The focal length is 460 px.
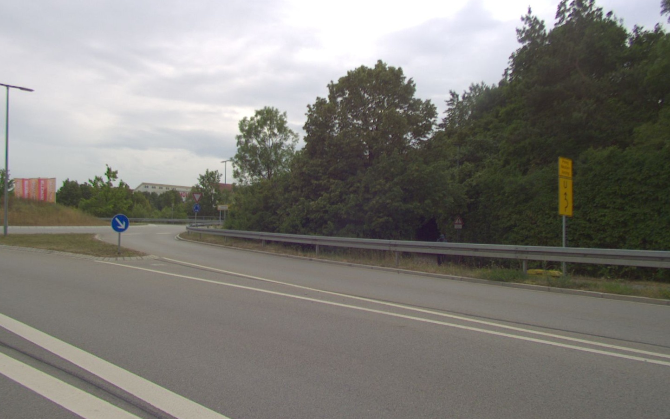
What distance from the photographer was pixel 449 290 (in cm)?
943

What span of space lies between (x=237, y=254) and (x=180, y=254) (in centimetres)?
223

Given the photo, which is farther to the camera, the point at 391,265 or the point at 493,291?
the point at 391,265

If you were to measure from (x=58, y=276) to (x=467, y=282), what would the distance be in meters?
9.47

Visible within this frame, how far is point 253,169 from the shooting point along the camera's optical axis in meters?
32.1

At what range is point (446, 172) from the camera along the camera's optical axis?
19.2 metres

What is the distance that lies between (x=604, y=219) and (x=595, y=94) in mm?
6143

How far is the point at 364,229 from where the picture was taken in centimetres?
1874

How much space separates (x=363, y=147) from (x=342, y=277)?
9.48 metres

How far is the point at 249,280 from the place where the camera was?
9.81m

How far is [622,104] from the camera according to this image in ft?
67.8

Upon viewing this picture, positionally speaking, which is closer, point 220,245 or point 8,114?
point 220,245

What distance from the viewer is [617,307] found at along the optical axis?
7894mm

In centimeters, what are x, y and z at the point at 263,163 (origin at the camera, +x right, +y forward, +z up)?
(-473, 3024, 292)

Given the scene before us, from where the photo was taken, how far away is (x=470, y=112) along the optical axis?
171 feet

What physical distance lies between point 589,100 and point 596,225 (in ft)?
18.0

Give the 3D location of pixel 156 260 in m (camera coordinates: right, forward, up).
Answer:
(-5.46, 13.75, -1.53)

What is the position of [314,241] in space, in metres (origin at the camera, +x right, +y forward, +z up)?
(-0.79, 17.28, -1.18)

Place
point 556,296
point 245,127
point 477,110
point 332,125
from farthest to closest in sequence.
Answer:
point 477,110, point 245,127, point 332,125, point 556,296

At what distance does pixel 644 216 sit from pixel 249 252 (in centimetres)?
1365

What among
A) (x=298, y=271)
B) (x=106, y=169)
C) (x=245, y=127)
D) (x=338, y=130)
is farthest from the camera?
(x=106, y=169)

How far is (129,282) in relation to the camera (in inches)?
376
